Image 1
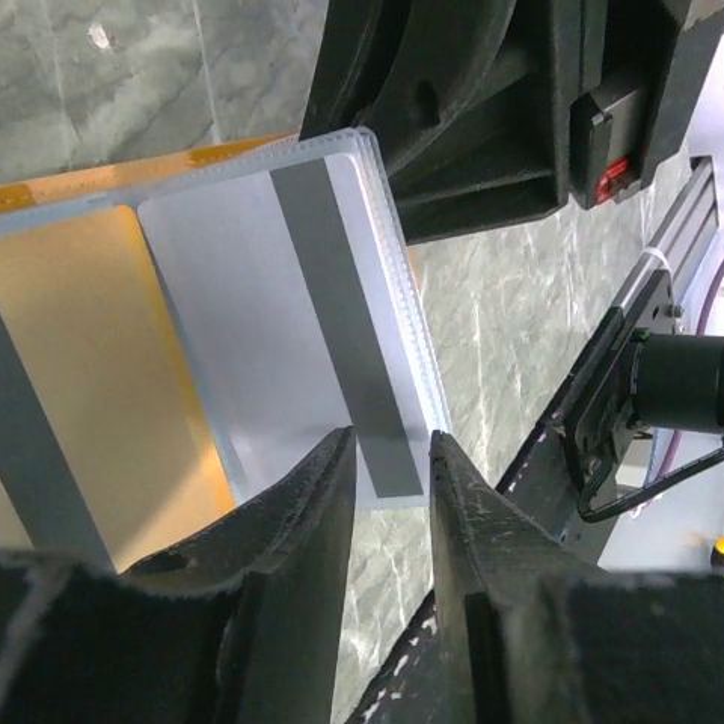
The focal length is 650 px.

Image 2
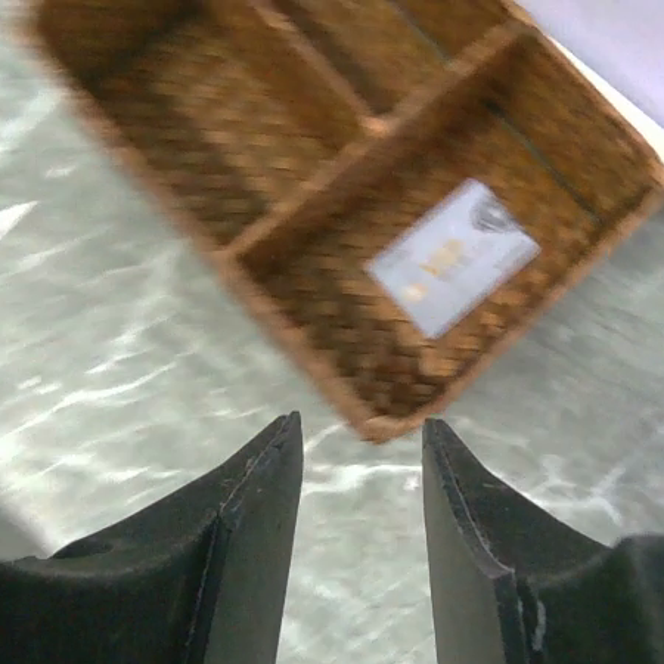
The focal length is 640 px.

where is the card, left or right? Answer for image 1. Left
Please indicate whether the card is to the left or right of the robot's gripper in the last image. Right
